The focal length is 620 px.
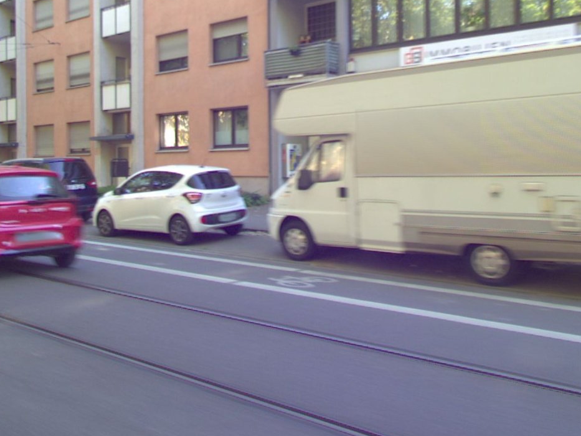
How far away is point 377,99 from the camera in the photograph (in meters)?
8.72

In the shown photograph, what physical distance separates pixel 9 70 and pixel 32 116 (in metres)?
4.05

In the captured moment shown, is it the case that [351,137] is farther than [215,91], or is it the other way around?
[215,91]

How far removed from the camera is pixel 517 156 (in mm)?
7650

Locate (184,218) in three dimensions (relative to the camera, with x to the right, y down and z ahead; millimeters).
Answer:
(-2053, 4, 11840)

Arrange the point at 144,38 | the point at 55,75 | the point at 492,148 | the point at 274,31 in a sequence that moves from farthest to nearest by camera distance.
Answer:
the point at 55,75
the point at 144,38
the point at 274,31
the point at 492,148

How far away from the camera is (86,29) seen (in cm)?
2511

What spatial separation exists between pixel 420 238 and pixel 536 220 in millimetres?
1577

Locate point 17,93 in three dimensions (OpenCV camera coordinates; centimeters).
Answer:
(-1297, -567, 2833)

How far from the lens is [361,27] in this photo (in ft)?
57.4

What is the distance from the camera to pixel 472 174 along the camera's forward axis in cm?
803

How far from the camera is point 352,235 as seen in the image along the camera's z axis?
941 cm

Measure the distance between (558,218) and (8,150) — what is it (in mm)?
26703

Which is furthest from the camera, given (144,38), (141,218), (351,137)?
(144,38)

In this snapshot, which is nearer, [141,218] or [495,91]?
[495,91]

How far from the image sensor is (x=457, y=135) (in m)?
8.16

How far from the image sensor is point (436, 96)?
8.18 metres

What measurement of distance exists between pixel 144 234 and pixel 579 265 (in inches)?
323

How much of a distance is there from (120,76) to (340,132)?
729 inches

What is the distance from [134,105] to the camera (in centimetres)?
2302

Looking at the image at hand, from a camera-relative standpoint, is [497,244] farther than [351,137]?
No

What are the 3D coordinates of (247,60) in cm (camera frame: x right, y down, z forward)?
(-142, -501, 1986)

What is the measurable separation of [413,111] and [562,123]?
6.18 feet
